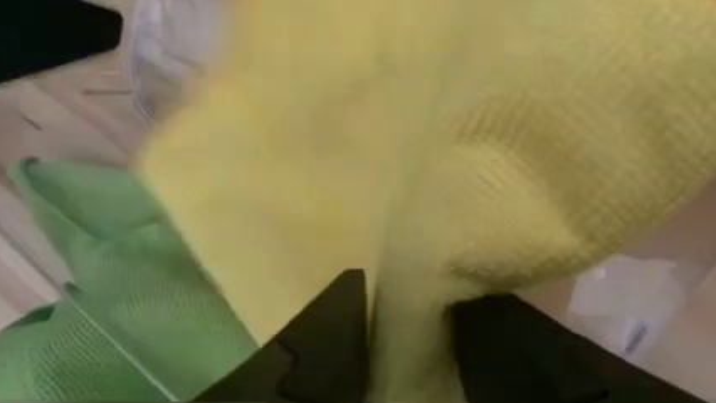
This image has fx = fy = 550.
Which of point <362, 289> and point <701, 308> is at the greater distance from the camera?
point <701, 308>
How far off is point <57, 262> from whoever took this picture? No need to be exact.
approx. 0.30m
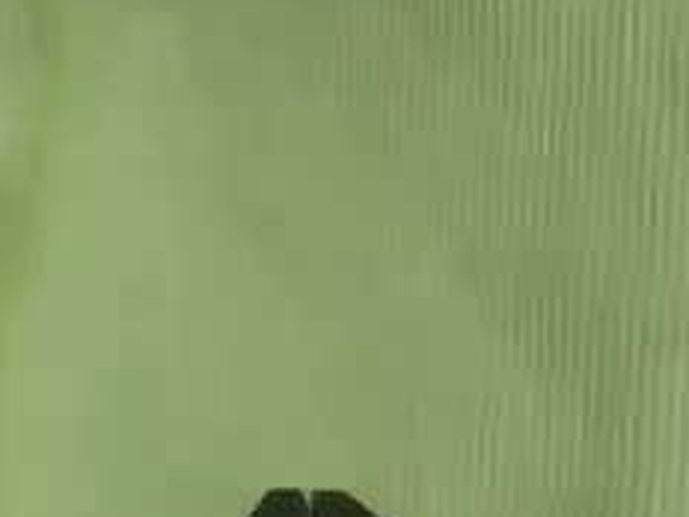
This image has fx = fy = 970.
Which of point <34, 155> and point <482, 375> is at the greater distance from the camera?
point <34, 155>
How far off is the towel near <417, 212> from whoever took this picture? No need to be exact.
approx. 0.19m
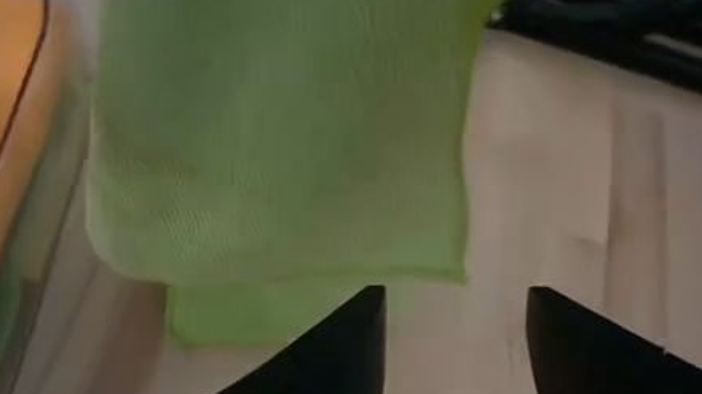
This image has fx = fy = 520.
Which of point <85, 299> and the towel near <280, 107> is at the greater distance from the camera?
point <85, 299>
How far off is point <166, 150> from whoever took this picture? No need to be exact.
approx. 0.16m
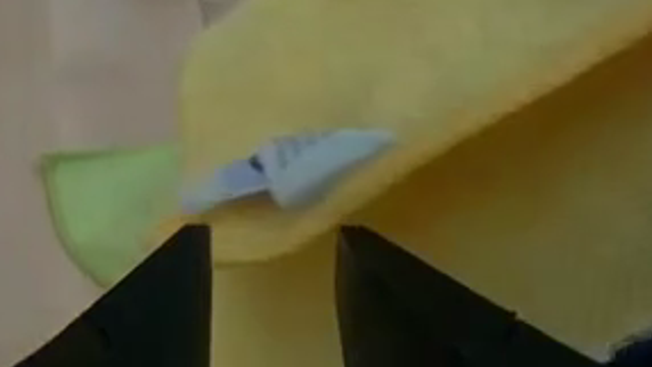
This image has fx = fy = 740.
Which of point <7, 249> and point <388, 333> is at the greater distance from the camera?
point <7, 249>
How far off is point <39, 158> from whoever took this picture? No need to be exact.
approx. 0.32m
